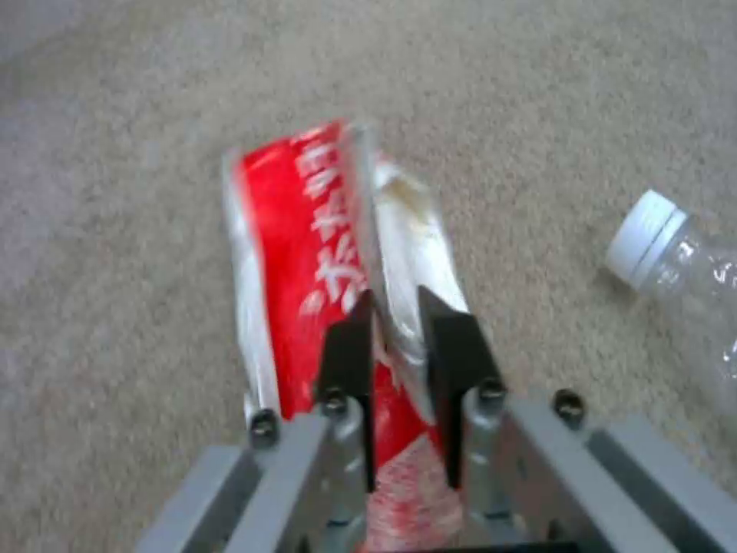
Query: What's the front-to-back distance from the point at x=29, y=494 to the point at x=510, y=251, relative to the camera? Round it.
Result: 6 cm
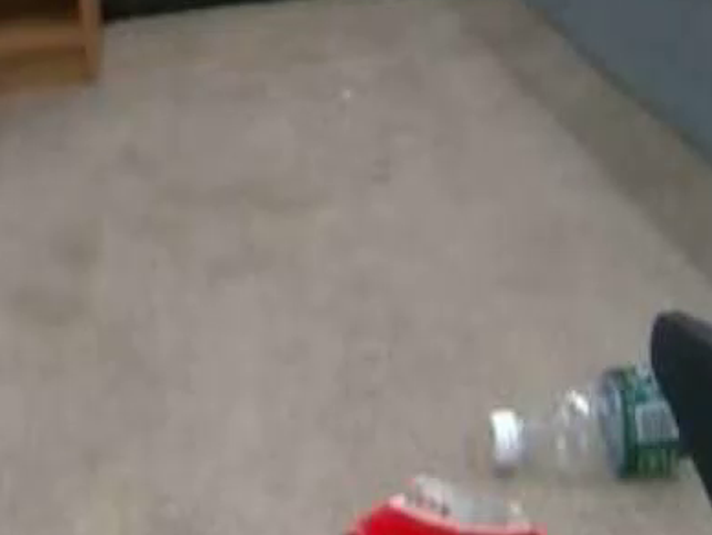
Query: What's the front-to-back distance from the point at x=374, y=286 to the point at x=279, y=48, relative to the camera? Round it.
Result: 66 cm
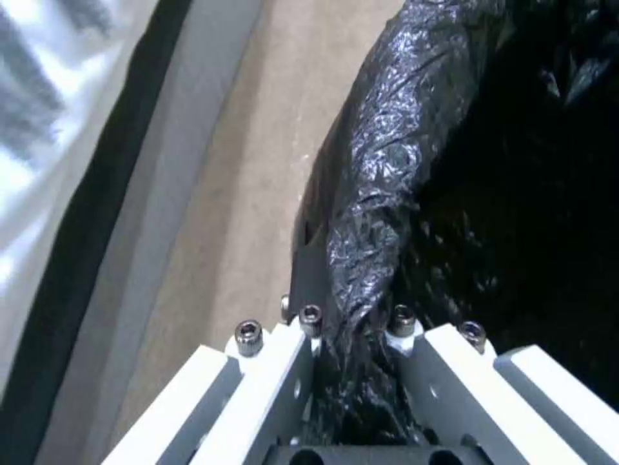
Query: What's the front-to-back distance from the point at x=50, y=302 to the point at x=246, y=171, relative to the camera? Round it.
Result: 33 cm
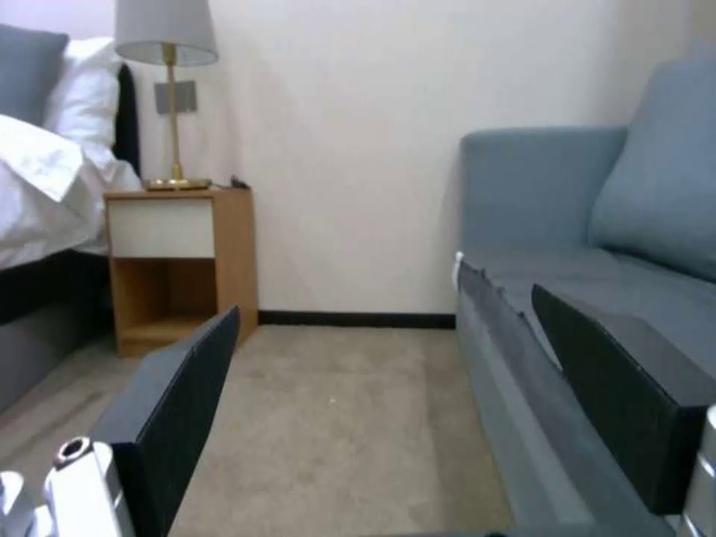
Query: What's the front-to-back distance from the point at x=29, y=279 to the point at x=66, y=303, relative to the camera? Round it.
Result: 23 cm
